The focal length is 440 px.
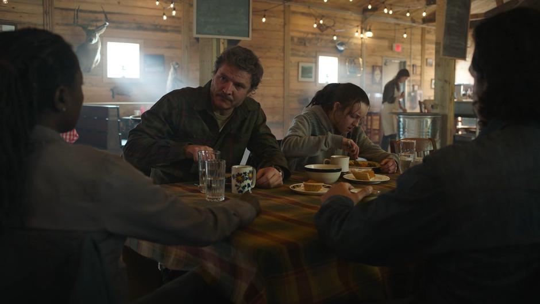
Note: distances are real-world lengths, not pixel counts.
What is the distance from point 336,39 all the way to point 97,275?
9994 millimetres

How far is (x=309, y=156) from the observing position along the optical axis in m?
2.85

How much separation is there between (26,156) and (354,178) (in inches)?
61.0

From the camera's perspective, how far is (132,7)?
7.89m

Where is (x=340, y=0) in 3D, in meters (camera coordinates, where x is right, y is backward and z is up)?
(1.61, -10.13, 3.47)

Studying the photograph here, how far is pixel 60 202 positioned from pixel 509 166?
0.98 m

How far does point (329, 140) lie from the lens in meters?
2.69

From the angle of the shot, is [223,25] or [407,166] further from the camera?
[223,25]

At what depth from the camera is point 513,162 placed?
1.00 meters

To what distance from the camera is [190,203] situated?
1624 mm

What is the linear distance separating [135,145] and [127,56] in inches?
244

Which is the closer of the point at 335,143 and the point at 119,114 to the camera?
the point at 335,143

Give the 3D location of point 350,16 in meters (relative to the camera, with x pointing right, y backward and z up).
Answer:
(1.94, -10.63, 3.24)

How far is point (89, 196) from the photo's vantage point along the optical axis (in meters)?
0.94

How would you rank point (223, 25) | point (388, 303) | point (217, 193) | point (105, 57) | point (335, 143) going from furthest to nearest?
point (105, 57), point (223, 25), point (335, 143), point (217, 193), point (388, 303)

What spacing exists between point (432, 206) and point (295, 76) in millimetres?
9015

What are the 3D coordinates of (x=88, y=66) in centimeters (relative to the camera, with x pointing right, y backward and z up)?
(-304, -743, 143)

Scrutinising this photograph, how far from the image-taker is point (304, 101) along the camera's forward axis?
10031mm

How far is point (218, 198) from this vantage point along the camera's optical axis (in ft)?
5.48

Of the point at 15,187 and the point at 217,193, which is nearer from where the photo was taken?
the point at 15,187

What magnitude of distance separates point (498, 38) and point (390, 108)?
8289mm

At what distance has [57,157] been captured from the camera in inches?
36.6

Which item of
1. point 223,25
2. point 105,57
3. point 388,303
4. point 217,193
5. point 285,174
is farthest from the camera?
point 105,57
